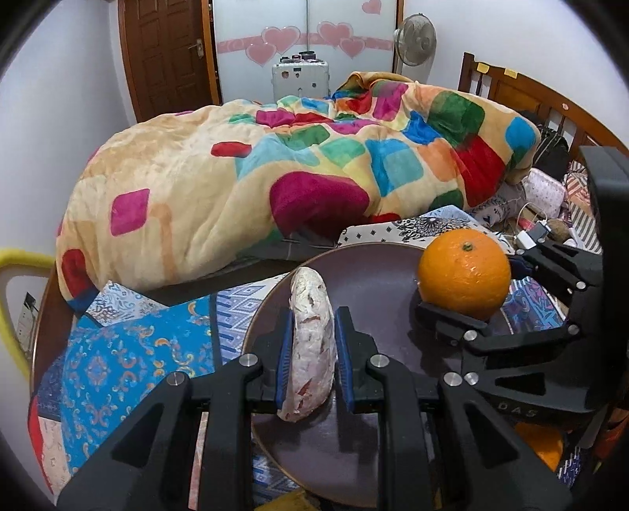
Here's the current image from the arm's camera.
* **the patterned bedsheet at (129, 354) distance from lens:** 14.5cm
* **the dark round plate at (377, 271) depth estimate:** 18.7cm
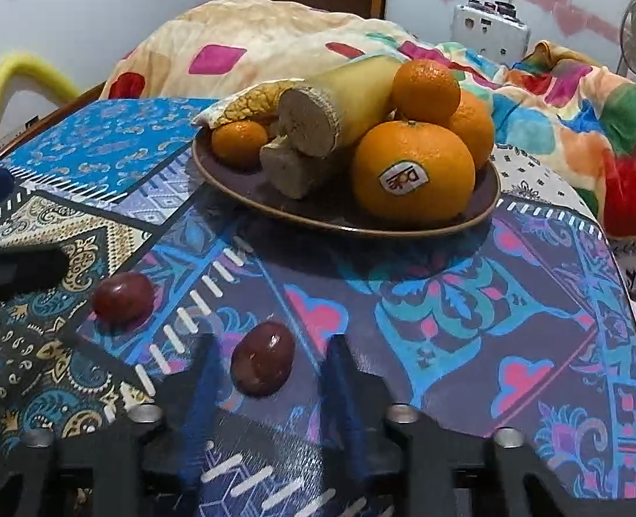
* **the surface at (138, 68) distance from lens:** 57.5cm
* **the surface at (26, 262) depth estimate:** 8.4cm
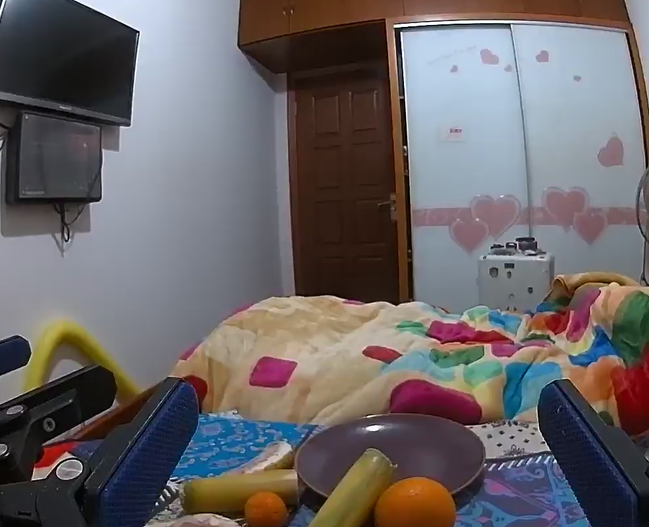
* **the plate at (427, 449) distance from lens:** 39.9cm
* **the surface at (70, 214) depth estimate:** 125.0cm
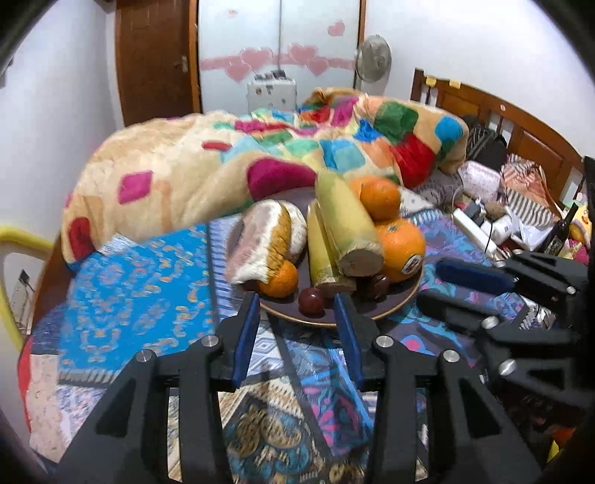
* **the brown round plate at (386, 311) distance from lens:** 15.6cm
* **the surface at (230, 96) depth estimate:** 157.3cm
